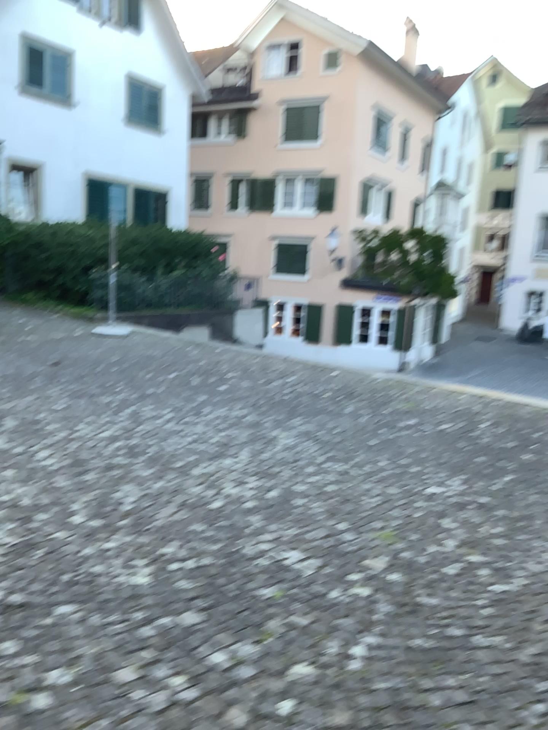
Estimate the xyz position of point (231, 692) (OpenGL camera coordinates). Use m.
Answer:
(-0.13, -1.05, -1.92)

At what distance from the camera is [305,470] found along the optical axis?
439 centimetres

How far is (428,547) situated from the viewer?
10.6ft

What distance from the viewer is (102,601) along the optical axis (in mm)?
2359

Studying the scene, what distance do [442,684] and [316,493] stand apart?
1.88 metres

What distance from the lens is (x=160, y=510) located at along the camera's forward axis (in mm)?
3354

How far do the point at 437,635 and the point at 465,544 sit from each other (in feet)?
3.47

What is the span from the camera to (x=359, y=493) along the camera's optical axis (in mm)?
4016

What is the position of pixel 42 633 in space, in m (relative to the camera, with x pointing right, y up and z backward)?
(-0.80, -0.96, -2.13)

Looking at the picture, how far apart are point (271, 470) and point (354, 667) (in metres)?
2.22

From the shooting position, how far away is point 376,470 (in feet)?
15.0

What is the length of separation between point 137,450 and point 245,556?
69.0 inches

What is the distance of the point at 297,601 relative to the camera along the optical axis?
8.27 ft

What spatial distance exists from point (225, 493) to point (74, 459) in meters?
1.10

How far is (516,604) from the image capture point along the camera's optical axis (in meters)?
2.72

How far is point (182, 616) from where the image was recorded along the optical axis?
7.60 feet

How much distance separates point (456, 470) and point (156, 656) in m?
3.33

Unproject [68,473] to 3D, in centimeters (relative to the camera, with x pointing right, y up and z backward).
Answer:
(-126, -72, -380)
